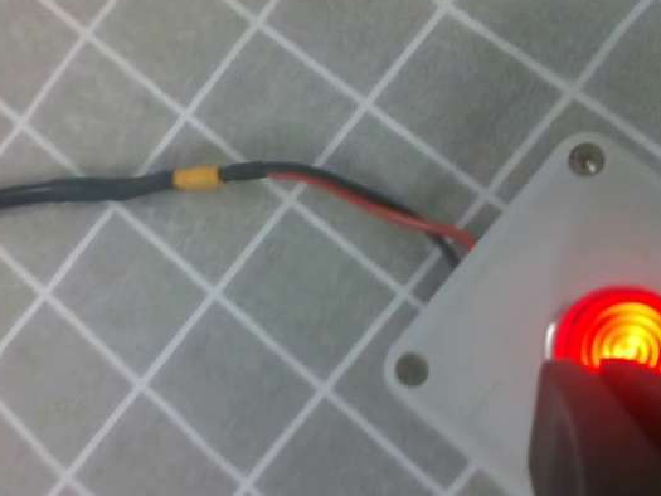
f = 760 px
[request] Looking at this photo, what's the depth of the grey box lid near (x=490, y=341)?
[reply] 19.9 cm.
